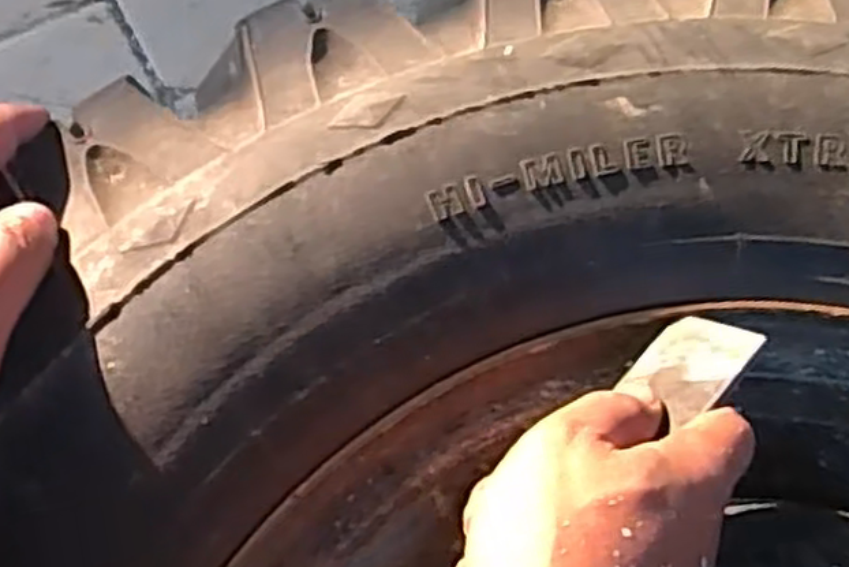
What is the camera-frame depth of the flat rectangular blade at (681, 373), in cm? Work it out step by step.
Edge pixels: (751, 331), (669, 430)
Physical size across the line of sight ~ 4.5 cm
Apparent size = sqrt((751 - 669)**2 + (430 - 331)**2) = 129 px
Focal length ~ 970 px
Distance from the camera = focal length * physical size / apparent size = 970 * 4.5 / 129 = 33.8 cm
